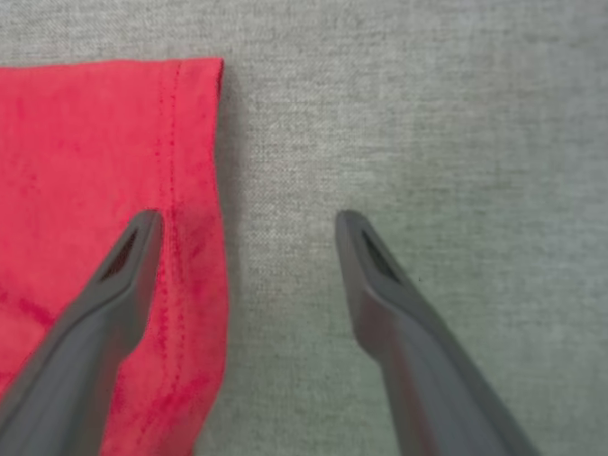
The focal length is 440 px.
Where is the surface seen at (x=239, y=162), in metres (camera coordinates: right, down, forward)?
(-0.018, -0.018, 0.120)

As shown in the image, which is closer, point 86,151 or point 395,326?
point 395,326

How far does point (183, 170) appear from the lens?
0.117m

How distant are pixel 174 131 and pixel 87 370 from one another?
7.0 centimetres

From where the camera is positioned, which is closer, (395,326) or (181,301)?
(395,326)

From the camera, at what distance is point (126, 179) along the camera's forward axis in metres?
0.120

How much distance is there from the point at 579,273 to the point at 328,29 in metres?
0.089

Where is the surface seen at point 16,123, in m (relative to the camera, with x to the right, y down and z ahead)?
(-0.087, -0.032, 0.121)

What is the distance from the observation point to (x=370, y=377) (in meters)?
0.124

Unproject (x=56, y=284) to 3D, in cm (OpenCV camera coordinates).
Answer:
(-7.6, 1.8, 12.8)

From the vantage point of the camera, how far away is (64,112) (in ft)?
0.390

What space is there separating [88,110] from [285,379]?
9.5 cm

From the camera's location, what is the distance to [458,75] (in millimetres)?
117

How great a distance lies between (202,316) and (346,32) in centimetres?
8.8

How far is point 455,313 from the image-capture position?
121mm

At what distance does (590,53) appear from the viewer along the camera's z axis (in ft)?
0.379

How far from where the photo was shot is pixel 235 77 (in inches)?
4.68

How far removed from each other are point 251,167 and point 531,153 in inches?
2.81

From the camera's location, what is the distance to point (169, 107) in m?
0.115

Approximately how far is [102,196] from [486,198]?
0.344 ft

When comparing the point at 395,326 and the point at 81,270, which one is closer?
the point at 395,326
